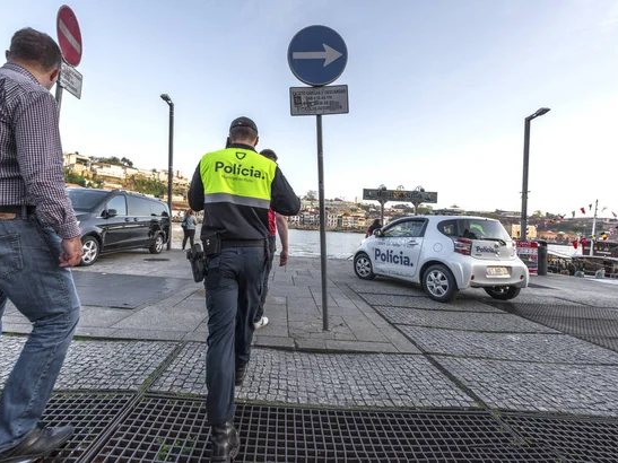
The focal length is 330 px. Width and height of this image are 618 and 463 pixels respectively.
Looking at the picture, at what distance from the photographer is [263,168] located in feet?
6.47

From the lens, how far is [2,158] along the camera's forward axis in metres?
1.39

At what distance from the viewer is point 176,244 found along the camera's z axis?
1457cm

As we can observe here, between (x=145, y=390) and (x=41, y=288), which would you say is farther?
(x=145, y=390)

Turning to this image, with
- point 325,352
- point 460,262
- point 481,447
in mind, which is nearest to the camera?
point 481,447

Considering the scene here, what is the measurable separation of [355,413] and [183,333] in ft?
6.43

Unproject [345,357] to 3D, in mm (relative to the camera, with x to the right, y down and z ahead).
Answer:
(329, 1156, 3050)

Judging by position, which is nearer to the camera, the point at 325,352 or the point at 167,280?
the point at 325,352

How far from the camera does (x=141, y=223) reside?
30.4ft

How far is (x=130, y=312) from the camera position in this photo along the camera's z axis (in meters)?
3.89

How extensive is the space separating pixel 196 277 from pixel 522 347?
12.0ft

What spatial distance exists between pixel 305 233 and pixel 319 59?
46.2m

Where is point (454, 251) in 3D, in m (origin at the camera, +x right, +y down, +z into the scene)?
(2.49, 0.34, 5.76)

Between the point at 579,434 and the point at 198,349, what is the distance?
9.11ft

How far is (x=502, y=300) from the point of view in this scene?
6.42 m

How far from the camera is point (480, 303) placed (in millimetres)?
6079

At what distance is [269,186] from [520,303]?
6.21 meters

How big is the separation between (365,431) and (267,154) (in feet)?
9.91

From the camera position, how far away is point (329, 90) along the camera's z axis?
3630 mm

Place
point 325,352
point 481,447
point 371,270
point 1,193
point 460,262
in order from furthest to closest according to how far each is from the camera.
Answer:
point 371,270 → point 460,262 → point 325,352 → point 481,447 → point 1,193

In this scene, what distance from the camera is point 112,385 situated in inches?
86.3

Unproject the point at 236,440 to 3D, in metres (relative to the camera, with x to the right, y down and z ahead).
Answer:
(-0.37, 1.07, 1.67)

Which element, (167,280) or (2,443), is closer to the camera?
(2,443)
